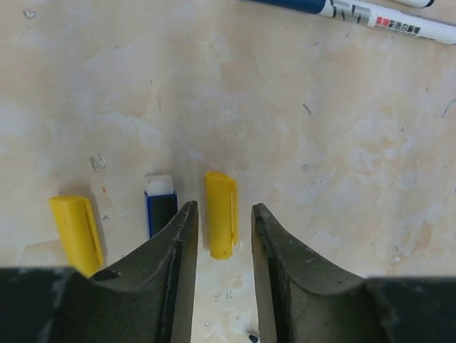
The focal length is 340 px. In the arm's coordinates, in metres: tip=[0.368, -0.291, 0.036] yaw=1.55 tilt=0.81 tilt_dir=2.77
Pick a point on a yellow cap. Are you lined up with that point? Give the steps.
Yellow cap: at (220, 213)
Spot straight below the gripper: (219, 207)
Error right in the picture ≈ 0.000 m
Error up in the picture ≈ -0.004 m
Picture right, in the arm's axes = (cos(yaw), sin(yaw)) = (cos(1.55), sin(1.55)) = (0.021, 1.000)
Picture up, in the arm's axes = (-sin(yaw), cos(yaw)) = (-1.000, 0.021)
Move = error right * picture right + error up * picture up = 0.000 * (0.021, 1.000) + (-0.004) * (-1.000, 0.021) = (0.004, 0.000) m
New position = tip + move = (0.368, -0.291) + (0.004, 0.000) = (0.372, -0.291) m
Distance to move = sqrt(0.004^2 + 0.000^2) = 0.004 m
Lined up (within 0.02 m)? 0.004 < 0.02, so yes
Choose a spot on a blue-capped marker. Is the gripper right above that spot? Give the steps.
Blue-capped marker: at (349, 9)
Spot straight below the gripper: (219, 207)
Error right in the picture ≈ 0.064 m
Error up in the picture ≈ 0.093 m
Picture right, in the arm's axes = (cos(yaw), sin(yaw)) = (cos(1.55), sin(1.55)) = (0.021, 1.000)
Picture up, in the arm's axes = (-sin(yaw), cos(yaw)) = (-1.000, 0.021)
Move = error right * picture right + error up * picture up = 0.064 * (0.021, 1.000) + 0.093 * (-1.000, 0.021) = (-0.092, 0.066) m
New position = tip + move = (0.368, -0.291) + (-0.092, 0.066) = (0.276, -0.225) m
Distance to move = sqrt((-0.092)^2 + 0.066^2) = 0.113 m
Lined up (within 0.02 m)? 0.113 >= 0.02, so no
